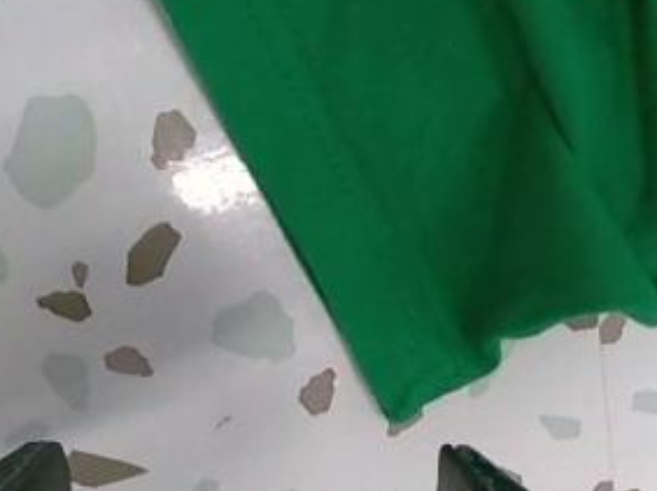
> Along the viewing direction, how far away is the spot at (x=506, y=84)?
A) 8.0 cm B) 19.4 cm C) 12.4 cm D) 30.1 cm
B)
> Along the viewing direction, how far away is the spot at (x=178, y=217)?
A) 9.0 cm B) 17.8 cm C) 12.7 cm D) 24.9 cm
B)
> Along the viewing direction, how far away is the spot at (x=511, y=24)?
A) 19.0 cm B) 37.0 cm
A)
